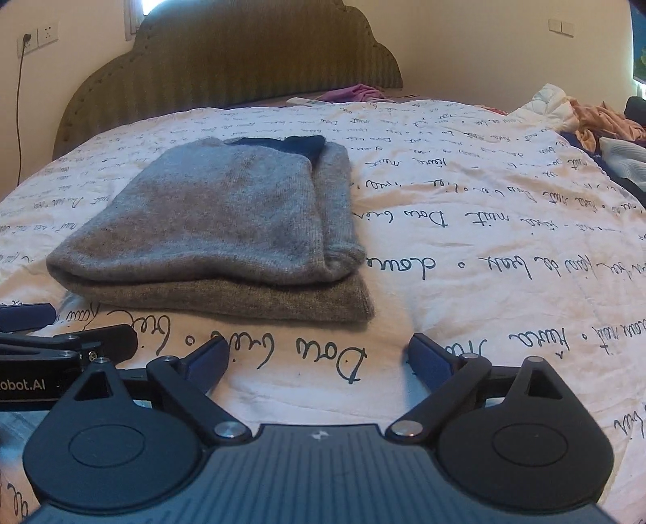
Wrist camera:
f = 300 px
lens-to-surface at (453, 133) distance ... 48.0 cm
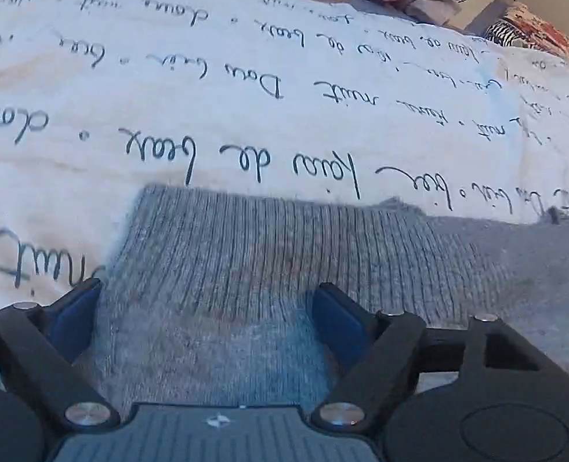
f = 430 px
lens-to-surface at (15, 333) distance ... 7.8 cm
